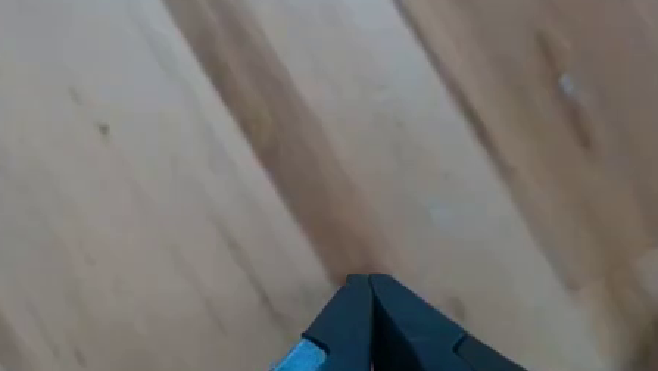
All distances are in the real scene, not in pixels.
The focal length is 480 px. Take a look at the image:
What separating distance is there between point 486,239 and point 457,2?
1.88 inches

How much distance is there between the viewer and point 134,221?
0.355ft

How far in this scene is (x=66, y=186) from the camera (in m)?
0.11

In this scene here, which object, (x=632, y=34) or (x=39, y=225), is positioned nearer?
(x=632, y=34)

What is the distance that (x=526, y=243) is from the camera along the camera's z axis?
0.10 m

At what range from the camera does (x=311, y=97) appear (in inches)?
3.94

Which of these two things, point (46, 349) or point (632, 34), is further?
point (46, 349)

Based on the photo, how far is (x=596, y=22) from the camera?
0.300 feet

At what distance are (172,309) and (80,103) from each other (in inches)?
2.00

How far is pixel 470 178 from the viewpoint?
9.8 centimetres

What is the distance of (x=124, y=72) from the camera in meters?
0.10

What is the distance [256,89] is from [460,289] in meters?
0.06

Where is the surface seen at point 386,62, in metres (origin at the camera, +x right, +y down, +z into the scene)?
(0.012, -0.025, 0.097)

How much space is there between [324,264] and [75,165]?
0.200ft

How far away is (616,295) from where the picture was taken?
0.10m

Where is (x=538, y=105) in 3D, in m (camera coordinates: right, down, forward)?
(0.041, -0.016, 0.094)

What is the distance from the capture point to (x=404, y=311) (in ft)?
0.27

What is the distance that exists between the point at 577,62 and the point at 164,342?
0.11 m

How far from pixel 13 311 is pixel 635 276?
14.2 cm

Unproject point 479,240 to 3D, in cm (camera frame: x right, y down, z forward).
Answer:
(3.1, 1.2, 9.9)
